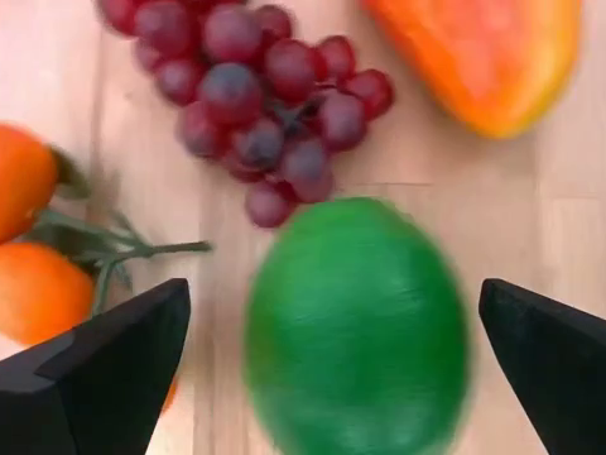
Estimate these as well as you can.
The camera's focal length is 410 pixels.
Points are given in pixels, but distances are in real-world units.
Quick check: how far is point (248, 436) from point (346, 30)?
about 17.2 centimeters
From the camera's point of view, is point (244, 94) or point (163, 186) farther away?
point (163, 186)
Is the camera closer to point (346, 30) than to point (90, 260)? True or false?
false
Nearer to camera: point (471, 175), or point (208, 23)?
point (208, 23)
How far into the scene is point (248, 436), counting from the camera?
about 15.4 centimeters
